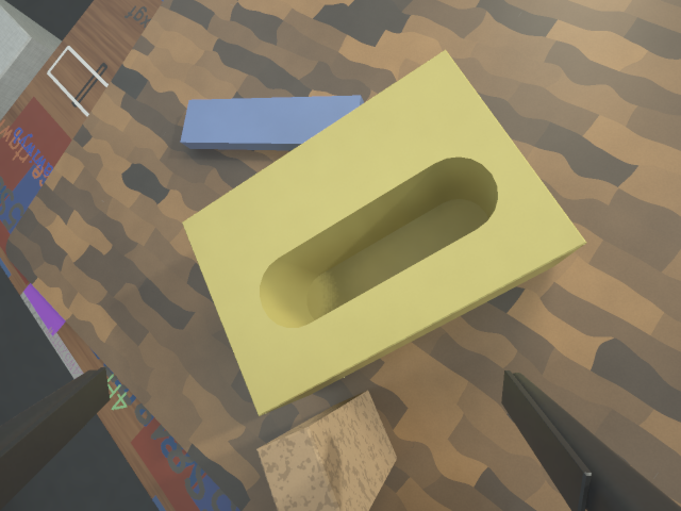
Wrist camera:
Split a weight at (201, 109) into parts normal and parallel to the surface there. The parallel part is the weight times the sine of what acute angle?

~0 degrees

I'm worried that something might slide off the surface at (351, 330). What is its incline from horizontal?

~0 degrees

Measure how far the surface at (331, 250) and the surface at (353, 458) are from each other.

~9.3 centimeters

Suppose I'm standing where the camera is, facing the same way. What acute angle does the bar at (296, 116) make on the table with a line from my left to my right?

~9 degrees

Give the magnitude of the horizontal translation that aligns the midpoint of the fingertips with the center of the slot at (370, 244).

~4.8 centimeters

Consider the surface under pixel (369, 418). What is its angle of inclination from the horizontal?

~90 degrees

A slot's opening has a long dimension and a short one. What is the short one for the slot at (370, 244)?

~3.2 centimeters

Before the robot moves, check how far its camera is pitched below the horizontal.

~70 degrees

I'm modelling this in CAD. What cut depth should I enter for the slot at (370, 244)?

~5.6 centimeters

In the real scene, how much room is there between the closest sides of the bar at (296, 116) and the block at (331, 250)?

~1.2 centimeters

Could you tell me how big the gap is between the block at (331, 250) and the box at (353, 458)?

~1.0 centimeters

